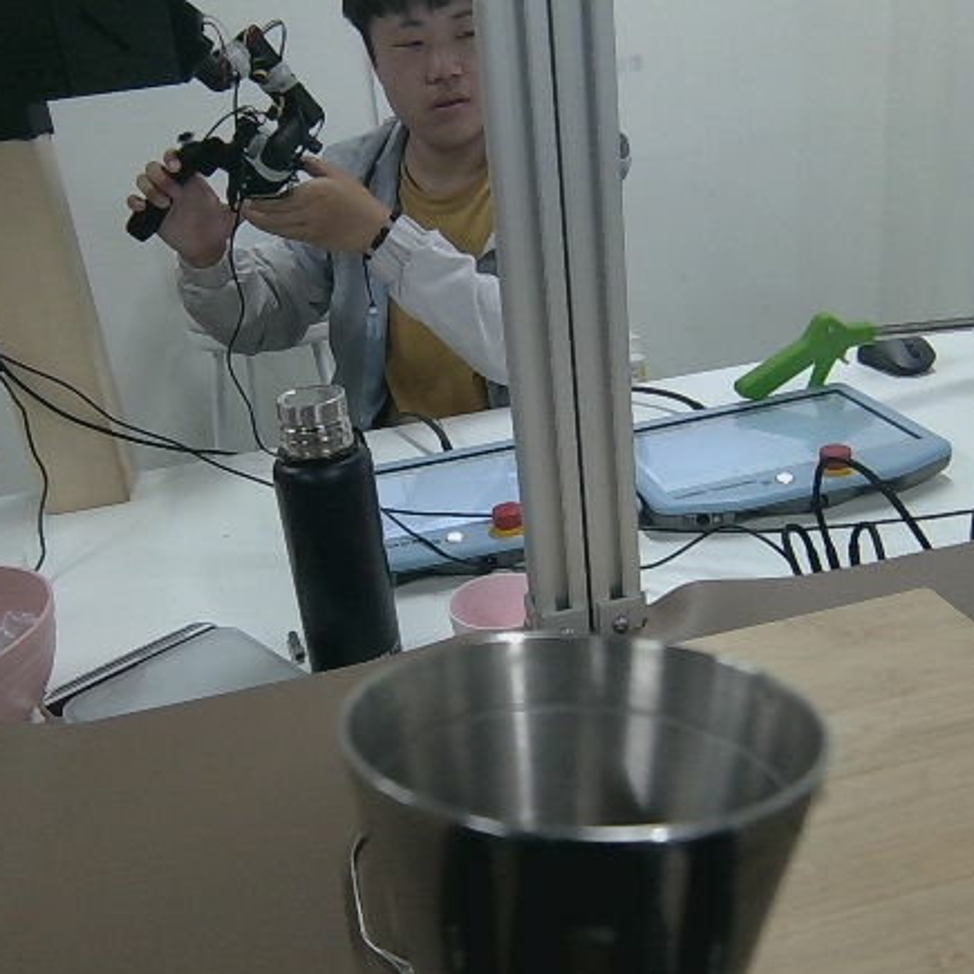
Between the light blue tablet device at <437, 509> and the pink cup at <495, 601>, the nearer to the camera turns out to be the pink cup.
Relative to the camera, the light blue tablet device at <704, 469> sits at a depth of one hundred two centimetres.
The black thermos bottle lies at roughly seventy-one centimetres from the camera.
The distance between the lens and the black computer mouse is one hundred twenty-eight centimetres.
